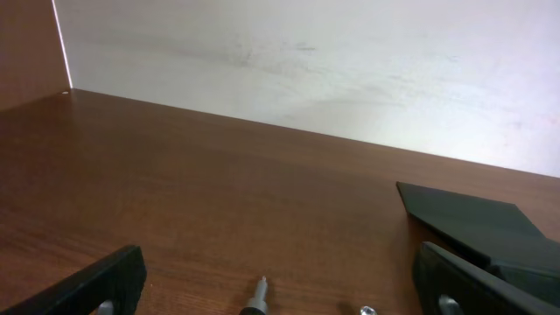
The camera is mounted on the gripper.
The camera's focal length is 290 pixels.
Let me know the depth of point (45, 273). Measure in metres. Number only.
0.258
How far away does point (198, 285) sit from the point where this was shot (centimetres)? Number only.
27.1
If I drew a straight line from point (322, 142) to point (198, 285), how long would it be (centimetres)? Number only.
39.9
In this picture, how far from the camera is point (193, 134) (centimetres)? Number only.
54.2
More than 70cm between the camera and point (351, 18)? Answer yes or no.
No.
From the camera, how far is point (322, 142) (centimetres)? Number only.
59.8
